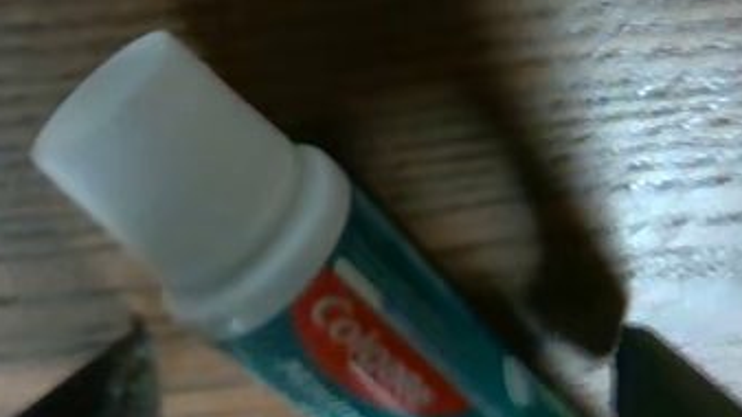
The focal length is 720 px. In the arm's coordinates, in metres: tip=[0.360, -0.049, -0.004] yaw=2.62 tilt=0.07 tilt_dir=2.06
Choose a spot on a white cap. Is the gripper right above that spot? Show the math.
White cap: pixel (156, 148)
Spot straight below the gripper: (365, 370)
Offset right in the image: about -0.019 m
Offset up in the image: about 0.043 m
Image right, in the arm's axes = (cos(yaw), sin(yaw)) = (cos(2.62), sin(2.62)) = (-0.867, 0.498)
Image up, in the arm's axes = (-sin(yaw), cos(yaw)) = (-0.498, -0.867)
Move = offset right * image right + offset up * image up = -0.019 * (-0.867, 0.498) + 0.043 * (-0.498, -0.867) = (-0.005, -0.047) m
Target = tip + move = (0.360, -0.049) + (-0.005, -0.047) = (0.355, -0.096) m
Length of the move = sqrt((-0.005)^2 + (-0.047)^2) = 0.047 m
Lined up (within 0.02 m)? 0.047 >= 0.02, so no
